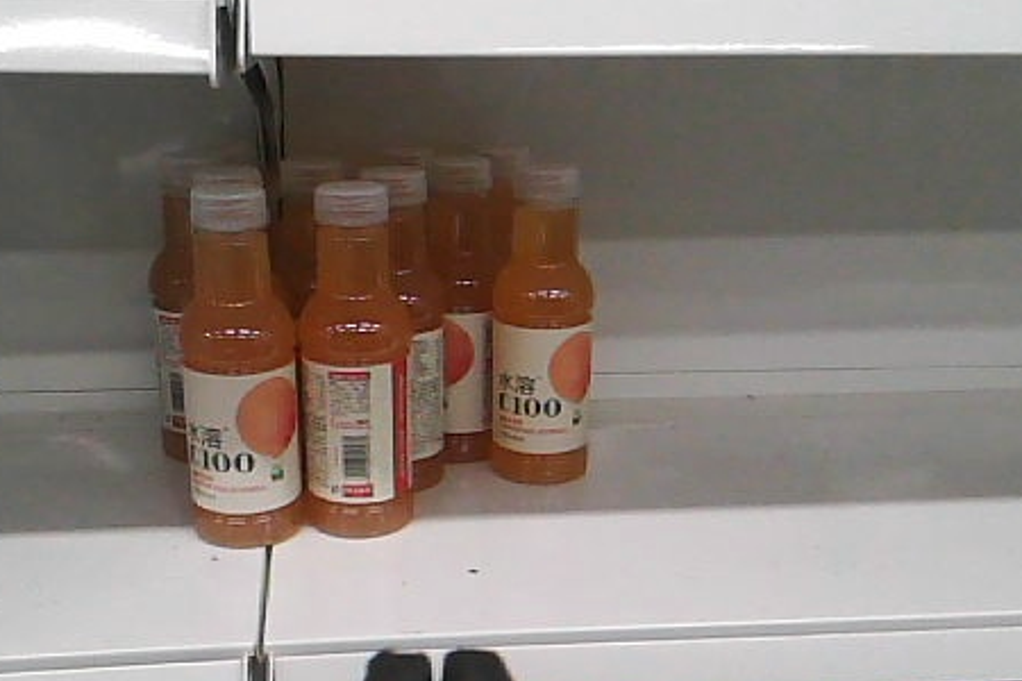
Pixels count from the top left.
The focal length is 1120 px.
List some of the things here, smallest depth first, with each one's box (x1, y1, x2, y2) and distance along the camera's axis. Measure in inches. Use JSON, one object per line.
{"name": "orange juice bottle", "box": [182, 182, 302, 547], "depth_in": 23.6}
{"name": "orange juice bottle", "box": [298, 182, 413, 538], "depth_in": 24.0}
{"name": "orange juice bottle", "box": [273, 159, 341, 311], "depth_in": 24.9}
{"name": "orange juice bottle", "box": [361, 166, 445, 490], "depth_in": 25.7}
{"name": "orange juice bottle", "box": [491, 166, 593, 484], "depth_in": 27.0}
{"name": "orange juice bottle", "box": [429, 157, 493, 463], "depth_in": 27.7}
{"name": "orange juice bottle", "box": [148, 154, 202, 461], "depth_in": 27.9}
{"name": "orange juice bottle", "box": [481, 145, 529, 272], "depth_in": 29.2}

